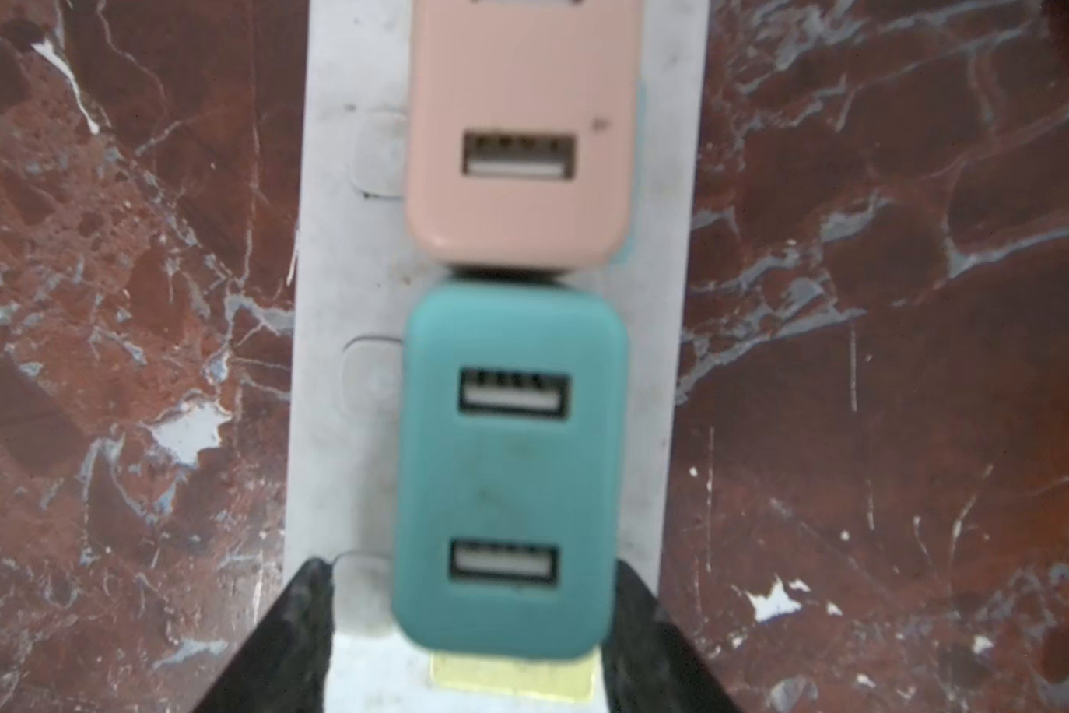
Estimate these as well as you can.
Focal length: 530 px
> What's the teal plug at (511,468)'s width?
The teal plug at (511,468): about 2.5 centimeters.
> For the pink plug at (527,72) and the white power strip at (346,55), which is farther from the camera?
I think the white power strip.
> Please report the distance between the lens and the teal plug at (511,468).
Depth: 5.9 centimeters.
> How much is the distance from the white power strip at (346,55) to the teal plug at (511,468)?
I'd say 8.1 centimeters.
